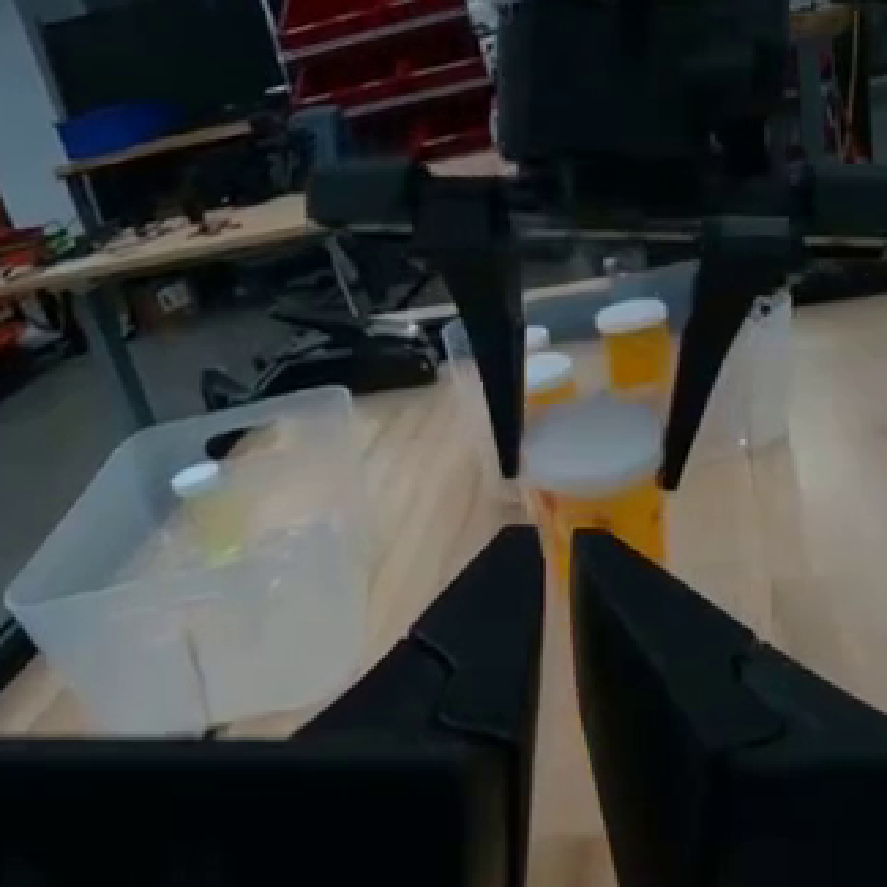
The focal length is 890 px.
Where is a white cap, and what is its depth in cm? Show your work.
Pixel: (588, 454)
Edges: (522, 446), (661, 446)
Span in the image = 661 − 522 = 139 px
Actual span ≈ 4.5 cm
Depth = focal length × actual span ÷ span in the image = 890 × 4.5 ÷ 139 = 28.8 cm
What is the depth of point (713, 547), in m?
0.444
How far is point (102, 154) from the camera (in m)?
4.304
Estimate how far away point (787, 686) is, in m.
0.066
